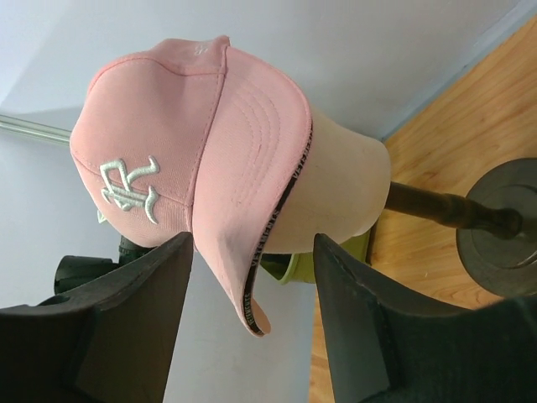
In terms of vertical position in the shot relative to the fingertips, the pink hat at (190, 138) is further up.
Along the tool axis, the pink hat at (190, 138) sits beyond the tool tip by 2.7 in.
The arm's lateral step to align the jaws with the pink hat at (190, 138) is 1.5 in to the left.
